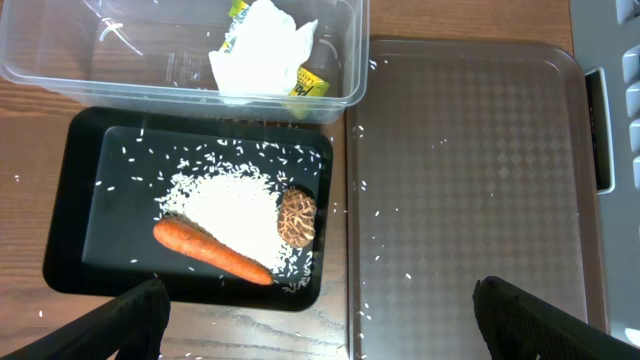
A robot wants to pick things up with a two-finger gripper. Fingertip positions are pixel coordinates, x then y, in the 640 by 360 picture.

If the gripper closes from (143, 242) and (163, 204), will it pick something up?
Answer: No

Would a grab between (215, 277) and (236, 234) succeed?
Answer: Yes

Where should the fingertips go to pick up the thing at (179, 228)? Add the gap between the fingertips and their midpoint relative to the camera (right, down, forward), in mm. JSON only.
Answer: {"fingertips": [[209, 271], [227, 233]], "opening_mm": 45, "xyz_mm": [-113, 79, 353]}

